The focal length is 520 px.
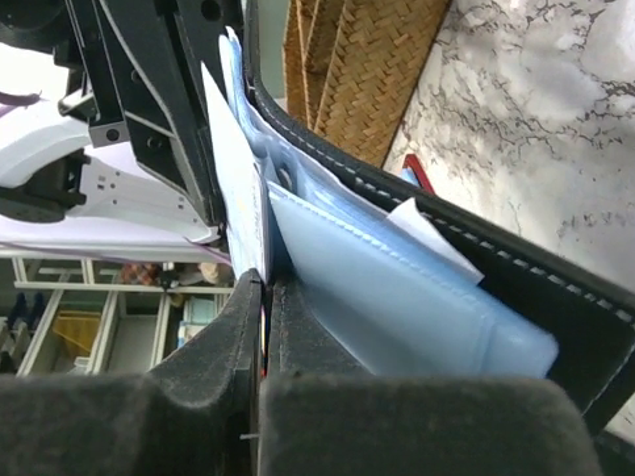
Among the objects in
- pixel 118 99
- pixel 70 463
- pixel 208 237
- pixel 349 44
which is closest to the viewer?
pixel 70 463

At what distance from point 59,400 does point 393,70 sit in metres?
0.325

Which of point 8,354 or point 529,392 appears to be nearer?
point 529,392

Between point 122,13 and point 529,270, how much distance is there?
0.169 metres

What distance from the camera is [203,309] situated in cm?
308.3

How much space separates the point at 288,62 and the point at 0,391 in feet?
1.948

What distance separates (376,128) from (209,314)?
2.825m

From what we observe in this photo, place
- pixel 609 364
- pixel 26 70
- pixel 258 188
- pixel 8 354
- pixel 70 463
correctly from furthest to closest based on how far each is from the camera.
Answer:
1. pixel 8 354
2. pixel 26 70
3. pixel 258 188
4. pixel 609 364
5. pixel 70 463

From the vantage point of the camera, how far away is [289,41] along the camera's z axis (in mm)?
583

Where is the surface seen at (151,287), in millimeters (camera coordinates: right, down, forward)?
(-948, 281, 2926)

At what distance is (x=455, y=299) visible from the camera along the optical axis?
3.47 inches

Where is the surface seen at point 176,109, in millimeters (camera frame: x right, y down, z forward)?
(-50, -46, 180)

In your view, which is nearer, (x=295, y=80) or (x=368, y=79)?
(x=368, y=79)

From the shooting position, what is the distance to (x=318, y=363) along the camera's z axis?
83 millimetres

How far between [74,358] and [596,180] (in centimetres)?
309.8

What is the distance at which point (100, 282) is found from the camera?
2.933 m

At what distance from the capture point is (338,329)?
0.115 meters

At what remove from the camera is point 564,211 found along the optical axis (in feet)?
0.655

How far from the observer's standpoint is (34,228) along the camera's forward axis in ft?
3.263

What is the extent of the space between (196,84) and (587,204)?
147 mm

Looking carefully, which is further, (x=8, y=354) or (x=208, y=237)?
(x=8, y=354)

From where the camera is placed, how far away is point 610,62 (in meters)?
0.176

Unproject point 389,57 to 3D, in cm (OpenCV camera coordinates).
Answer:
(4.5, -11.3, 31.9)
